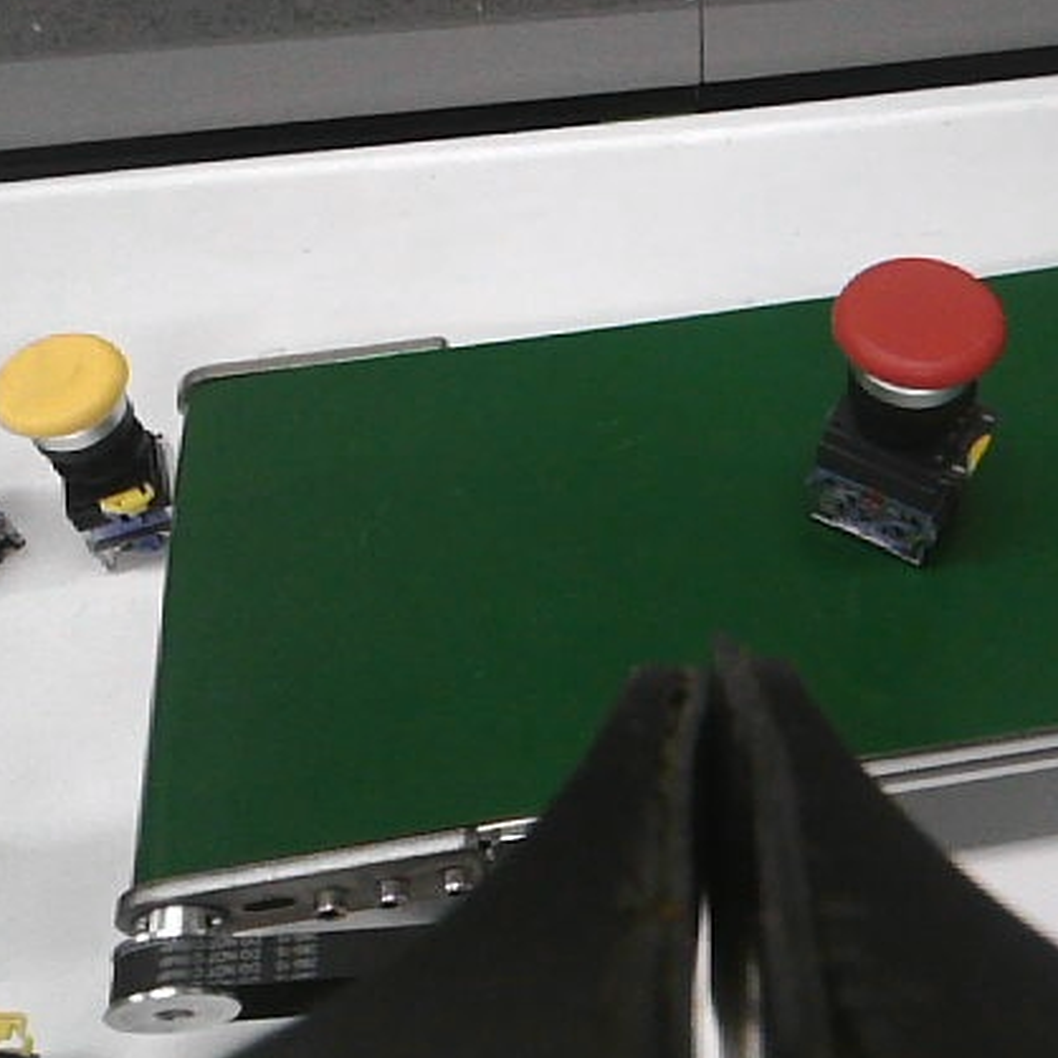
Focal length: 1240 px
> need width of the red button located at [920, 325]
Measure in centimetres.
Edge to edge, the red button located at [920, 325] spans 3.8 cm.
